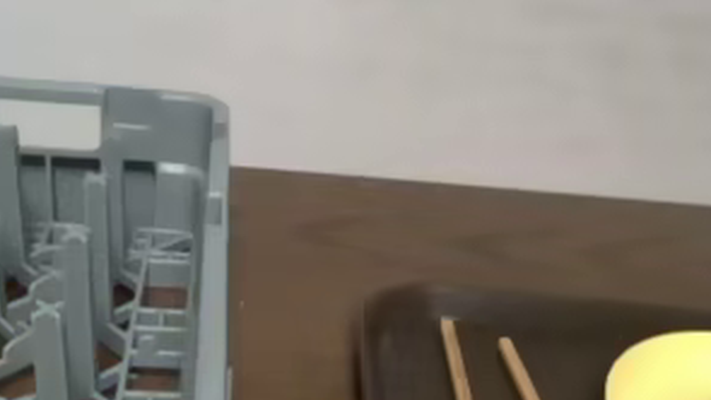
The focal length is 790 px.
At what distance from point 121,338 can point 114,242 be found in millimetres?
75

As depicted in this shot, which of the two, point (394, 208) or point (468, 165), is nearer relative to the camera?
point (394, 208)

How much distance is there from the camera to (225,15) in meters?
0.57

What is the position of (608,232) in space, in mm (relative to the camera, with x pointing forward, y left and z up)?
(594, -185, -25)

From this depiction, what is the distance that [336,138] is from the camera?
61.7 cm

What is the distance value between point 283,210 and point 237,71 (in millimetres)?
113

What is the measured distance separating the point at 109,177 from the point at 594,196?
0.39m

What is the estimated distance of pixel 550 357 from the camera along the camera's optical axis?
425mm

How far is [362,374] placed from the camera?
387 mm

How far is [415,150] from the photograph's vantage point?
62.6 centimetres

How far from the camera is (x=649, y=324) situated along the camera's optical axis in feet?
1.52

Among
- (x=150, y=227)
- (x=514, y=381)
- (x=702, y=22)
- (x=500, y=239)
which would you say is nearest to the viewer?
(x=514, y=381)

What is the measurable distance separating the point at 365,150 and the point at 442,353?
24.2cm

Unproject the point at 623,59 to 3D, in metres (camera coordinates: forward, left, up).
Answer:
(0.609, -0.195, 0.102)

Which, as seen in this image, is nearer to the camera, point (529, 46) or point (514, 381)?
point (514, 381)

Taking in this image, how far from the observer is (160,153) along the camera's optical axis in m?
0.46

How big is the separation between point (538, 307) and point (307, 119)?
24.0 cm

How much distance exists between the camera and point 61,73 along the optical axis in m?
0.58

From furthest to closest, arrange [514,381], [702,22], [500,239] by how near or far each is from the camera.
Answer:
[702,22], [500,239], [514,381]

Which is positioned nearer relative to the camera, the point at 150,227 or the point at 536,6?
the point at 150,227

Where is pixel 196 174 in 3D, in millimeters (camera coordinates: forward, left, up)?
(458, 94, 14)

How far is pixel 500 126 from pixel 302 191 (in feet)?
0.53

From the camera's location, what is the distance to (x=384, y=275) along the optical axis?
49.1 centimetres
